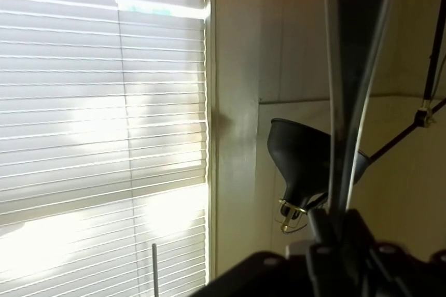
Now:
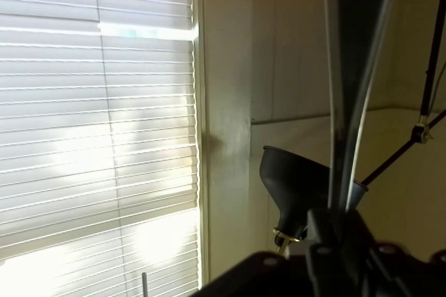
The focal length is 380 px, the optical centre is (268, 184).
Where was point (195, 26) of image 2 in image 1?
[207, 5]
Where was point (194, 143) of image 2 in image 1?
[204, 119]
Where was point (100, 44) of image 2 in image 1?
[117, 18]
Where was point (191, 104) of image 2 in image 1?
[201, 82]
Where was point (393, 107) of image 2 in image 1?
[397, 94]
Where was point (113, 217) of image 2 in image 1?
[126, 187]
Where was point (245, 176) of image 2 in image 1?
[252, 155]
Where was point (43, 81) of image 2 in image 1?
[63, 51]
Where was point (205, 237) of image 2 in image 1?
[212, 212]
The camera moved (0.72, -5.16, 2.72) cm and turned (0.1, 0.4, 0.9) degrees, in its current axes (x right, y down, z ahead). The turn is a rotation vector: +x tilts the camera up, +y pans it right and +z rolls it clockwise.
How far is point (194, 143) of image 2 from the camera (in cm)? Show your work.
In image 1: (204, 119)
Lens distortion: small
Corrected for the turn = (204, 119) rotated by (-0.1, -0.4, -0.9) degrees = (200, 121)
Parallax in y = 121 − 143 = -22 px
Pixels from centre = 121 − 184 = -63 px
Depth = (focal length × move down − pixels from centre × move ahead) ÷ parallax = (380 × (-5.16) − (-63) × 2.72) ÷ (-22) = (-1960.8 − (-171.36)) ÷ (-22) = -1789.44 ÷ (-22) = 81.3 cm
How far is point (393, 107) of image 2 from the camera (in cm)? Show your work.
In image 1: (397, 94)
Lens distortion: small
Corrected for the turn = (397, 94) rotated by (-0.1, -0.4, -0.9) degrees = (393, 93)
Parallax in y = 93 − 107 = -14 px
Pixels from centre = 93 − 184 = -91 px
Depth = (focal length × move down − pixels from centre × move ahead) ÷ parallax = (380 × (-5.16) − (-91) × 2.72) ÷ (-14) = (-1960.8 − (-247.52)) ÷ (-14) = -1713.28 ÷ (-14) = 122.4 cm
